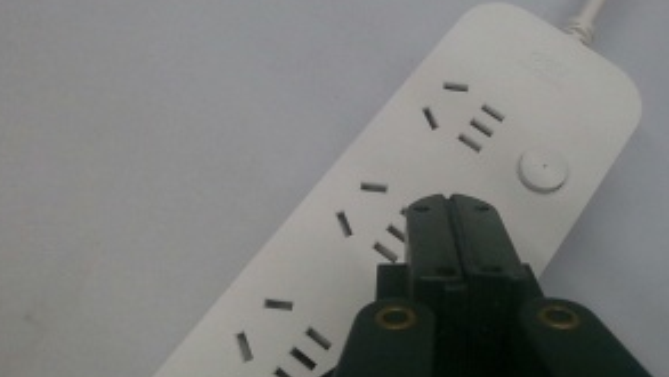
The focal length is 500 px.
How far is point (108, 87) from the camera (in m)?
0.186
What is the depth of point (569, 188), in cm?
14.7
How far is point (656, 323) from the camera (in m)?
0.168
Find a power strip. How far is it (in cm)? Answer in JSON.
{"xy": [391, 241], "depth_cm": 14.0}
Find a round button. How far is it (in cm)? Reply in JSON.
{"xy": [542, 170], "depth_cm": 14.7}
